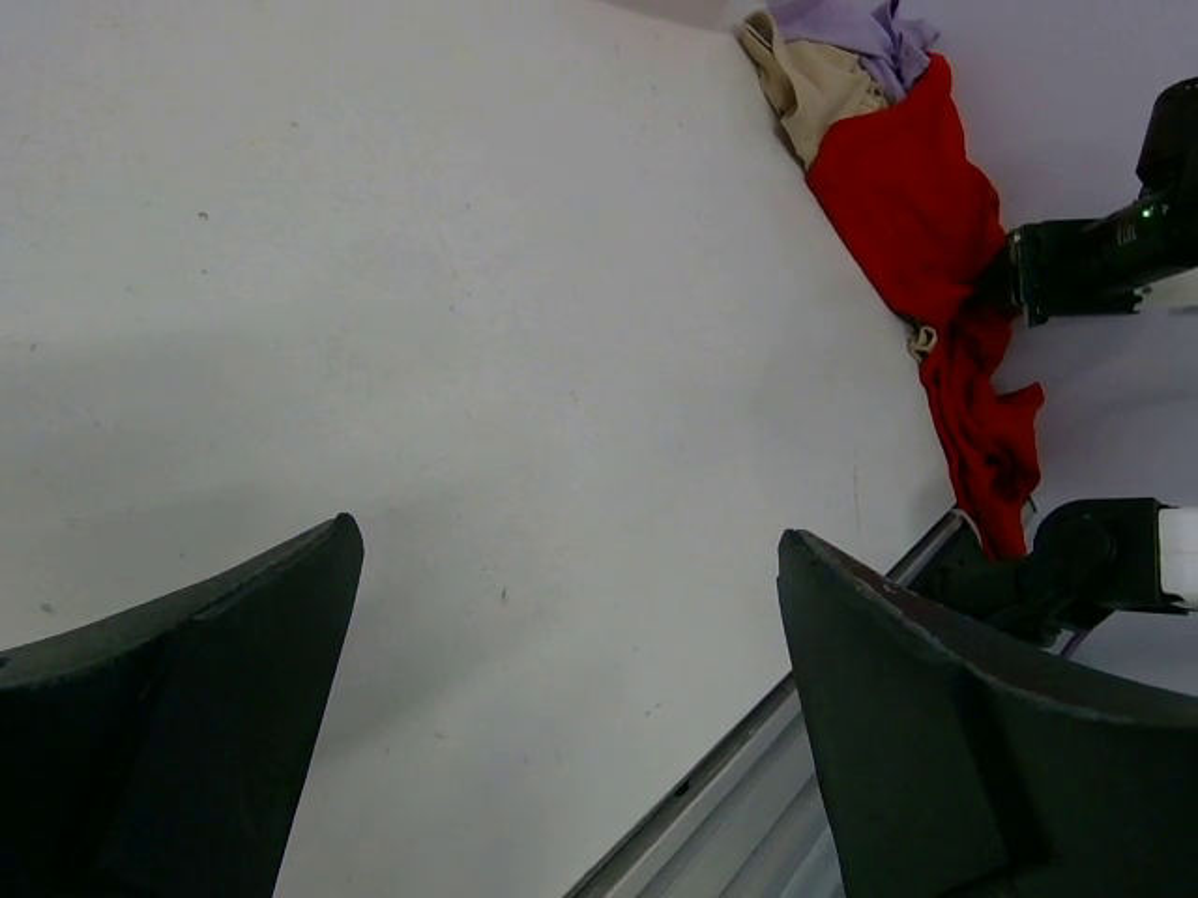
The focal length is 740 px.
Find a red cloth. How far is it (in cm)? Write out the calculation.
Location: (912, 206)
Edge pixels: (874, 112), (1021, 507)
Apparent span = sqrt((1021 - 874)^2 + (507 - 112)^2) = 421 px
True span ≈ 36.8 cm
Distance = focal length * true span / apparent span = 740 * 36.8 / 421 = 64.7 cm
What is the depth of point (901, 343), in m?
0.65
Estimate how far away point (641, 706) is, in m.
0.32
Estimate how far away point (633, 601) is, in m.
0.34
